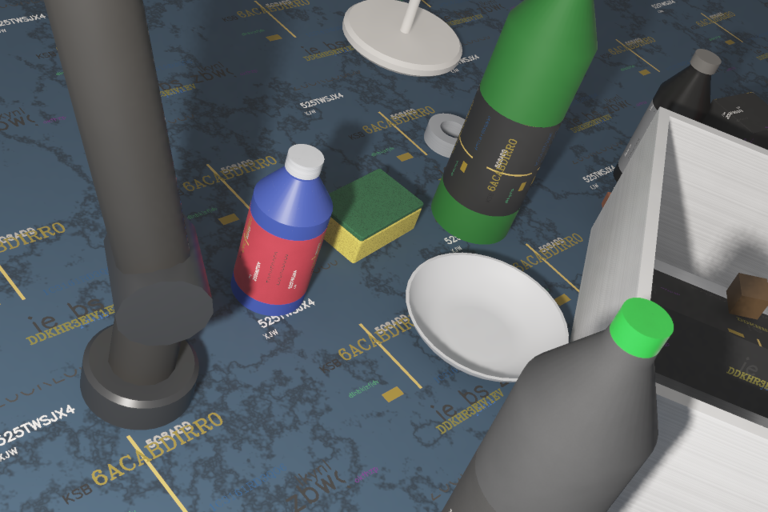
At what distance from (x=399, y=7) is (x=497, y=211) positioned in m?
0.430

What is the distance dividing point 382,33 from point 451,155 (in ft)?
1.009

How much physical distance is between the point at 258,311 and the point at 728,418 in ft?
1.325

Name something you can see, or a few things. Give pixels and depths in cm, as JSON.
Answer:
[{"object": "bowl", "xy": [483, 314], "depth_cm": 97.3}, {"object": "bottle", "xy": [282, 235], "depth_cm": 83.5}]

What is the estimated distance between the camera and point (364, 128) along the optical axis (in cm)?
114.7

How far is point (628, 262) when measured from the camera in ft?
2.849

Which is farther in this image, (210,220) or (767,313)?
(767,313)

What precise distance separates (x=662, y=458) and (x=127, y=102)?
460 mm

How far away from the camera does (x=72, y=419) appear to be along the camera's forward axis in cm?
76.8

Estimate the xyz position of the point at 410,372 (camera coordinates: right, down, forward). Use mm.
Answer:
(24, 103, 899)

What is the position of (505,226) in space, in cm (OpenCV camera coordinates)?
(12.6, -3.0, 105.2)

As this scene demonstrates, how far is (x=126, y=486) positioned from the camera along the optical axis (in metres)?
0.740

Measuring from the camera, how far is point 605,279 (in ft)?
3.076

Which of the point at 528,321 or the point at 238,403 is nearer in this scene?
the point at 238,403

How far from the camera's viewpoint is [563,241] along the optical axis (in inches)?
43.27

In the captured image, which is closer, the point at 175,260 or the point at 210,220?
the point at 175,260

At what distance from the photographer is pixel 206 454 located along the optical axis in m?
0.778

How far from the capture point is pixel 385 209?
99.5cm
